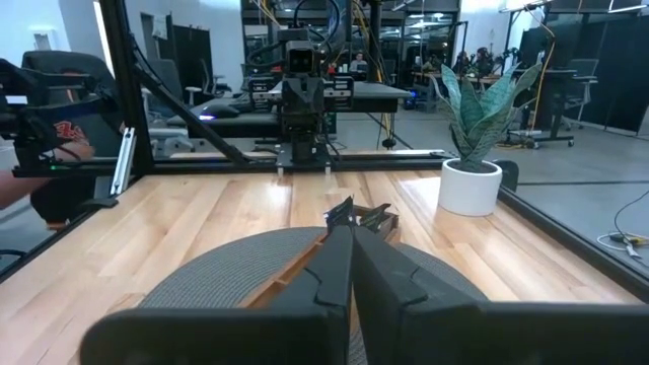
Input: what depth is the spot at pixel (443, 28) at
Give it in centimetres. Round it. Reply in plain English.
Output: The camera is separated from the spot at pixel (443, 28) by 489 cm.
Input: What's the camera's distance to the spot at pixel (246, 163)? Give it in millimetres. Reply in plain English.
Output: The spot at pixel (246, 163) sits 749 mm from the camera.
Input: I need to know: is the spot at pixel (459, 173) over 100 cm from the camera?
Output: no
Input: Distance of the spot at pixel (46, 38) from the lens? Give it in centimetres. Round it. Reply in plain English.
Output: From where the picture was taken, the spot at pixel (46, 38) is about 365 cm away.
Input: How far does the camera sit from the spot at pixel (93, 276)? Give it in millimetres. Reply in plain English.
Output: Measured from the camera, the spot at pixel (93, 276) is 393 mm away.
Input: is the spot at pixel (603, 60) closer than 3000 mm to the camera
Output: no
